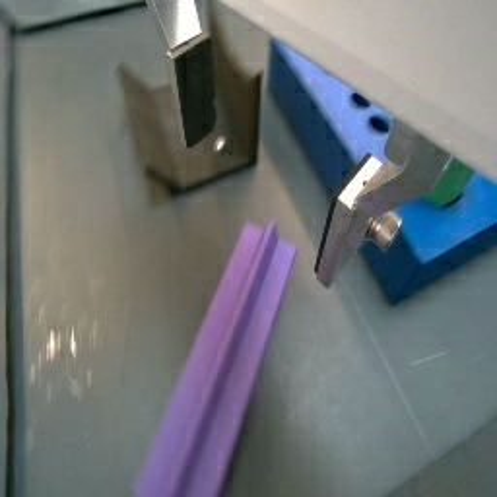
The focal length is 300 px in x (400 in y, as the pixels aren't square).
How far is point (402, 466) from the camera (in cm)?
19.1
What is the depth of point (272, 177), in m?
0.293
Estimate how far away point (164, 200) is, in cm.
27.9
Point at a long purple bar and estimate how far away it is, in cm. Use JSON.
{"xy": [193, 447], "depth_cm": 16.1}
